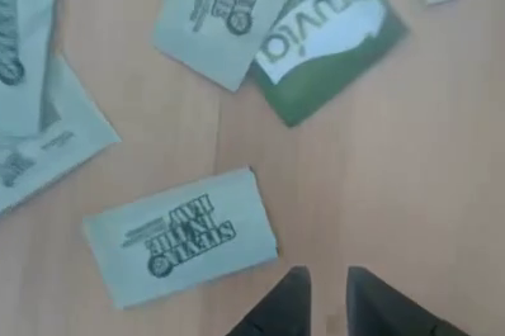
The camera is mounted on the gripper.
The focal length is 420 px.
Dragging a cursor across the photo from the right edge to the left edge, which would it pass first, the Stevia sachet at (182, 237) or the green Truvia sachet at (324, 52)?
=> the green Truvia sachet
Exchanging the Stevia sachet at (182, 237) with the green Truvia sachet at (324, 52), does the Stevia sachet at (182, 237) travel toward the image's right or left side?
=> right
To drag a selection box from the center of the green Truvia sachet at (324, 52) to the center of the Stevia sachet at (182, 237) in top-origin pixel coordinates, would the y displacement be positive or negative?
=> positive
